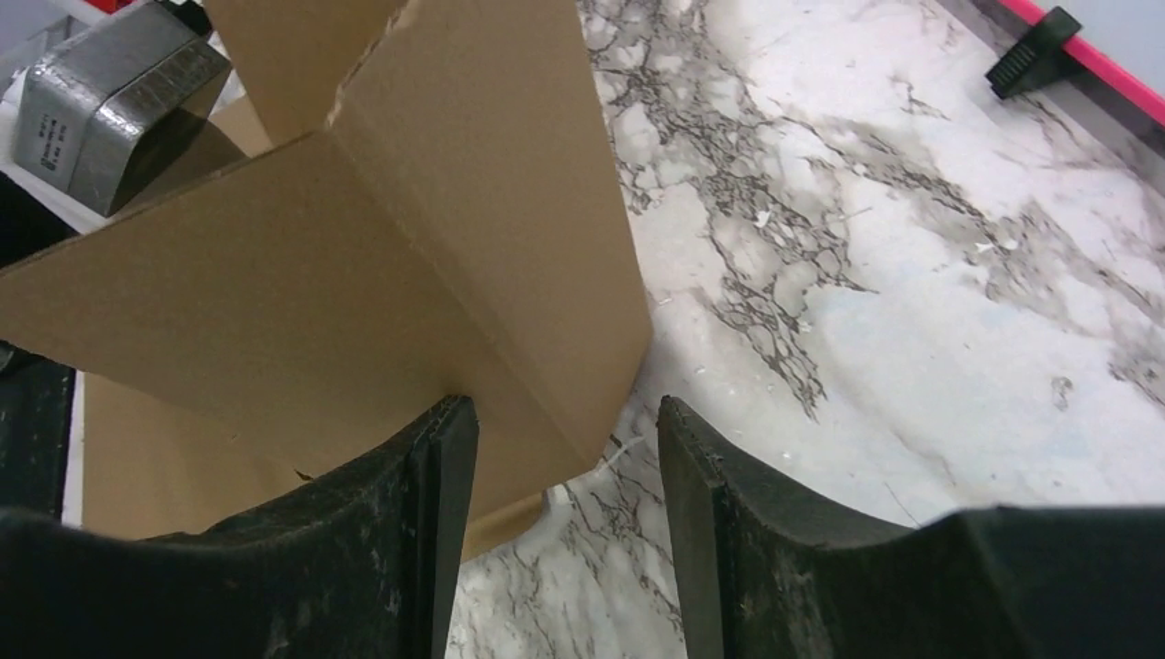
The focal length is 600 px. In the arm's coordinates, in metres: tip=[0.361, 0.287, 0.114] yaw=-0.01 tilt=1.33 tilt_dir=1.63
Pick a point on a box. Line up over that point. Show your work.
Box: at (382, 268)
Going straight down, the gripper lands at: (640, 485)
Offset right in the image ~ -0.014 m
Offset up in the image ~ 0.007 m
Image right, in the arm's axes = (cos(yaw), sin(yaw)) = (cos(-0.01), sin(-0.01)) = (1.000, -0.010)
Image up, in the arm's axes = (-sin(yaw), cos(yaw)) = (0.010, 1.000)
Move = offset right * image right + offset up * image up = -0.014 * (1.000, -0.010) + 0.007 * (0.010, 1.000) = (-0.014, 0.007) m
Target = tip + move = (0.361, 0.287) + (-0.014, 0.007) = (0.347, 0.294) m
Length of the move = sqrt((-0.014)**2 + 0.007**2) = 0.016 m
Lined up before the move (within 0.02 m)? 0.016 < 0.02, so yes
